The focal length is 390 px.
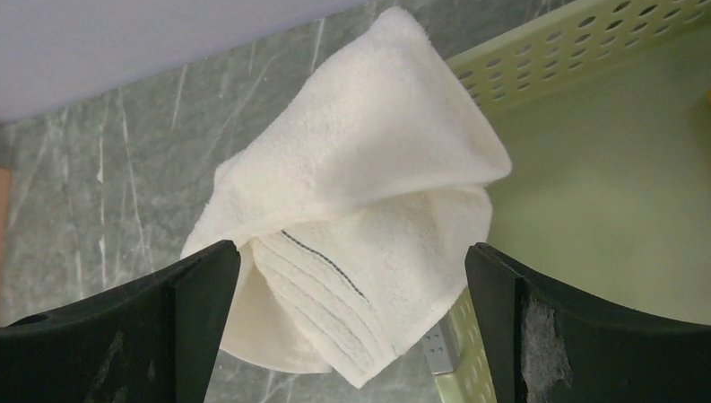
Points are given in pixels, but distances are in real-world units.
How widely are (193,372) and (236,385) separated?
9.75 inches

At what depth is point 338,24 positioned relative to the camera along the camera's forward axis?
0.313 meters

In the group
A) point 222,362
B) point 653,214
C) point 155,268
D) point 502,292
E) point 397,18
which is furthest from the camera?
point 155,268

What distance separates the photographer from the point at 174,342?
0.102 m

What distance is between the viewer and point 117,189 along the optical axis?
1.324ft

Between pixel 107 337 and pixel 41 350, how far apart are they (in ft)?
0.049

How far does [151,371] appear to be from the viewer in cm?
9.1

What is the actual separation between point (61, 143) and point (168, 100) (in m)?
0.166

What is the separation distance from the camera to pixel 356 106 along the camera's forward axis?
7.00 inches

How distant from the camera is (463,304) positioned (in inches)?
9.20

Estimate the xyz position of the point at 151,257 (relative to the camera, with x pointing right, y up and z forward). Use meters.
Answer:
(-0.196, -0.053, 0.378)

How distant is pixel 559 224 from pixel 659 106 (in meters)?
0.088

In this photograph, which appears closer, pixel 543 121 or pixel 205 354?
pixel 205 354

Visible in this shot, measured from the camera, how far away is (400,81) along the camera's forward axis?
0.551 ft

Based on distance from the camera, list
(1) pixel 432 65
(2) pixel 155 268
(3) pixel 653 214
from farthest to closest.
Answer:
(2) pixel 155 268 → (3) pixel 653 214 → (1) pixel 432 65

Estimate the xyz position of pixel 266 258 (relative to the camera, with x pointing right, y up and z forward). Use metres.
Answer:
(-0.061, -0.039, 0.269)

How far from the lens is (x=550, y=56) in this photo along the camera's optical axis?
20.5 centimetres

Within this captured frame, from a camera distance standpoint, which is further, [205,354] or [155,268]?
[155,268]

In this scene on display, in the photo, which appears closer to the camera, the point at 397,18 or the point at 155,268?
the point at 397,18

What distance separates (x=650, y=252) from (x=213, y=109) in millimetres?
350

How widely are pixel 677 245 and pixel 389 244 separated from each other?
0.168m

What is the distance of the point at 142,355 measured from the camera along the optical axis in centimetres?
8.8

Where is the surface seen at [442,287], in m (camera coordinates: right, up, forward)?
(0.038, -0.038, 0.170)
